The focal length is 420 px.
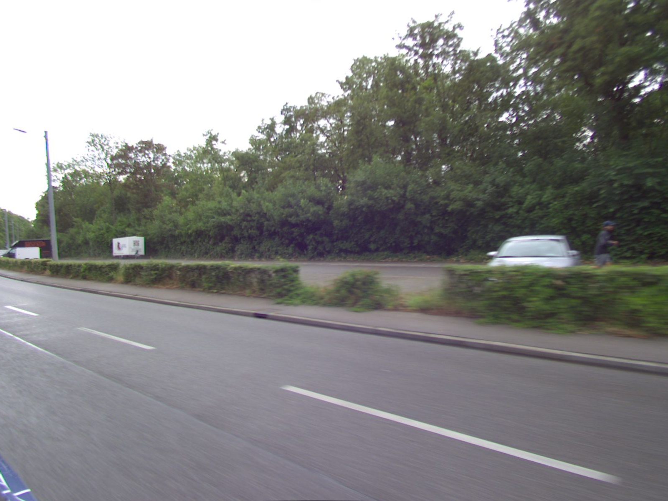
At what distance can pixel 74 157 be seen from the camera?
62030 mm

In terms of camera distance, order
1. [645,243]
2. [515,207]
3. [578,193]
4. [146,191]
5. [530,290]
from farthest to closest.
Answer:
[146,191], [515,207], [578,193], [645,243], [530,290]

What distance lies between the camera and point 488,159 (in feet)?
98.3

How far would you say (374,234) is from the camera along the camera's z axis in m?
31.8

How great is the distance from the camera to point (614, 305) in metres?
6.76

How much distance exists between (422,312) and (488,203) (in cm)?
1735

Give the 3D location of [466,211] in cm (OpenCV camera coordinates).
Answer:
(781, -227, 2497)

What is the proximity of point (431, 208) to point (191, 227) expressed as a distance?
28112 mm

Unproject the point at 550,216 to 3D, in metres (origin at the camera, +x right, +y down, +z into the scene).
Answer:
(11.41, -1.76, 22.39)

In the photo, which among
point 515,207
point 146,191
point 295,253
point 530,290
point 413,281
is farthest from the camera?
point 146,191

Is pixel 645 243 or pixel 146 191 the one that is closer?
pixel 645 243

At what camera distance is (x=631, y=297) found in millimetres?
6586

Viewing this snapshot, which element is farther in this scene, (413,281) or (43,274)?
(43,274)

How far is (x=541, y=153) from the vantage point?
28.6 meters

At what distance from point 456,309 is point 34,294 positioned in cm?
1670

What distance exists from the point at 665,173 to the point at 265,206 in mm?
25055

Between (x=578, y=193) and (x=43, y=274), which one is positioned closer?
(x=578, y=193)

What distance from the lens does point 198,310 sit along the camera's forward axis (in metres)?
10.9

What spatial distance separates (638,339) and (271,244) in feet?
104

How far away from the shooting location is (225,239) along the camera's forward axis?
43.6 metres

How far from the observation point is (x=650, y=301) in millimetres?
6348

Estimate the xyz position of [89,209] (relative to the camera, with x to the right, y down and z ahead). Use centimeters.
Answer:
(-4680, -759, 7782)

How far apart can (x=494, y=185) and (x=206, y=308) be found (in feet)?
60.9
